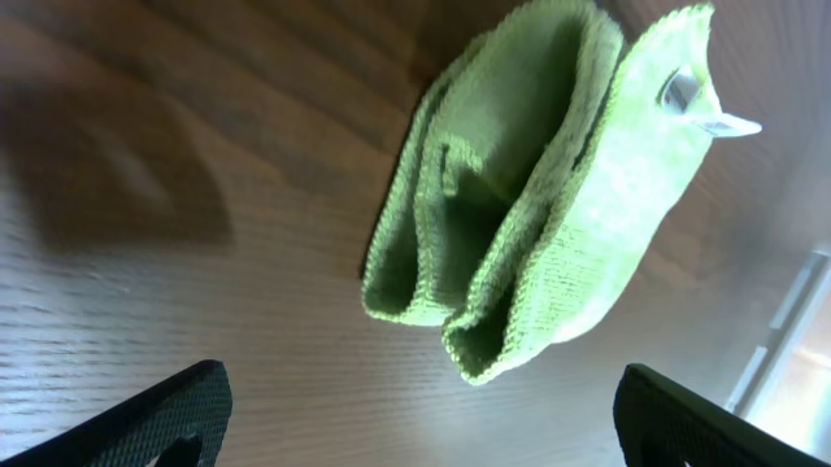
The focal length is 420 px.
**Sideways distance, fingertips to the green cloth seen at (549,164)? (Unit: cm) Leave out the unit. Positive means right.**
4

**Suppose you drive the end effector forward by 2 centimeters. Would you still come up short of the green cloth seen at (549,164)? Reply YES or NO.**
YES.

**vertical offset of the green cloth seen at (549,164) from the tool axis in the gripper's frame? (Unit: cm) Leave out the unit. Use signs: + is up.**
4

